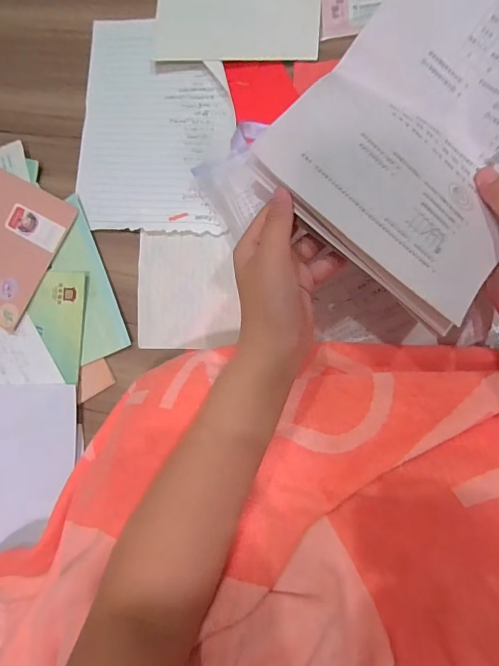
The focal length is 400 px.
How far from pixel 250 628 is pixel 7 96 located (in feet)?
2.287

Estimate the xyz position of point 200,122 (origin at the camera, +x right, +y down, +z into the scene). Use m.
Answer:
(-0.063, -0.269, 0.509)

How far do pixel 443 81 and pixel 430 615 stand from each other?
16.46 inches

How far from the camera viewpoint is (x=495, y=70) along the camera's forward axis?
0.294m

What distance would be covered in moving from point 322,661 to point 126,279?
1.428ft

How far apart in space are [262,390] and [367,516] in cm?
18.1

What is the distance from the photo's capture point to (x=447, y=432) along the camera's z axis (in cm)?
34.4

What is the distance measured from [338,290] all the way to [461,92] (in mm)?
187

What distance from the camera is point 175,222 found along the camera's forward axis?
1.625 ft

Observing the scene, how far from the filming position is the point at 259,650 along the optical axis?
0.295 metres

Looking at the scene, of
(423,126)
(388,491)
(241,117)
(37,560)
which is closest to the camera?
(423,126)

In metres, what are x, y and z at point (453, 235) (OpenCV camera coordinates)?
(0.155, -0.074, 0.302)

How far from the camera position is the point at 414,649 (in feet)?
1.055

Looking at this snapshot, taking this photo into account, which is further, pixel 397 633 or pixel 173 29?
pixel 173 29

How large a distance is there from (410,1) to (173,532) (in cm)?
41.8

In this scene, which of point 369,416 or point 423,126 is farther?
point 369,416

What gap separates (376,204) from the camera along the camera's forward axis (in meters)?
0.293

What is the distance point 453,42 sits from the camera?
0.299m

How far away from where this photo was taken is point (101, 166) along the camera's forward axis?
0.519 meters

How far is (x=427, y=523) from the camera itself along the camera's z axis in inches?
13.18

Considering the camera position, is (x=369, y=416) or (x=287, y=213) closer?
(x=287, y=213)

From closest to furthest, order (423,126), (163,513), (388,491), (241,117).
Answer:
(163,513) → (423,126) → (388,491) → (241,117)

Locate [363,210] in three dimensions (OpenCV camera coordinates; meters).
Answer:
(0.084, -0.089, 0.291)
